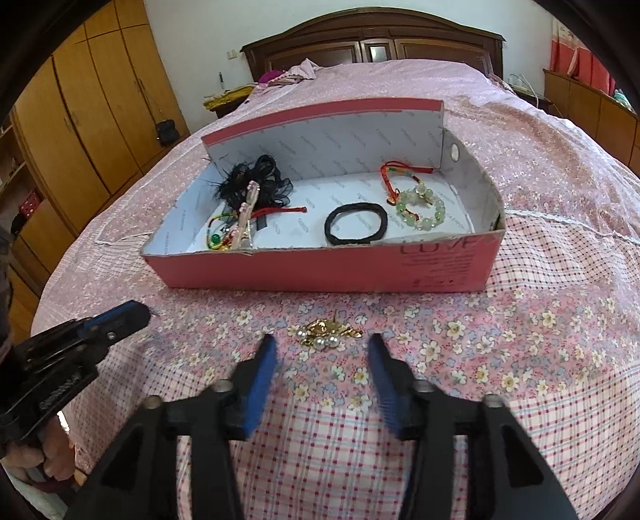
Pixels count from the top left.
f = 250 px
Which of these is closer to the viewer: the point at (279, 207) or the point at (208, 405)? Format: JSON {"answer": "point at (208, 405)"}
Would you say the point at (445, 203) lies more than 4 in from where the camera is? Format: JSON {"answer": true}
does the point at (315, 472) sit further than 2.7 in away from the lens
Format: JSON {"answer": true}
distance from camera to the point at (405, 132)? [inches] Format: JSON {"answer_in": 8}
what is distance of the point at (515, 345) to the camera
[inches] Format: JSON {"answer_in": 4}
